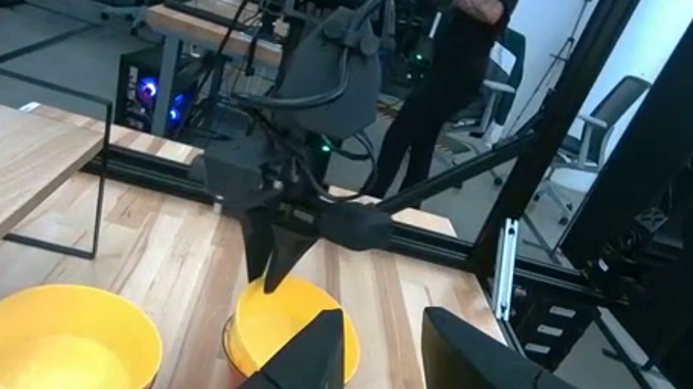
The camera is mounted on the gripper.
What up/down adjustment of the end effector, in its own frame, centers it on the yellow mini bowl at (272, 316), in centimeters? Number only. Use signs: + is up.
-15.9
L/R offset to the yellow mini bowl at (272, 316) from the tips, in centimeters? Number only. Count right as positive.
-7.5
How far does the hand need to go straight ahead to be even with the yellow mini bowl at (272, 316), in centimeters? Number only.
30.8
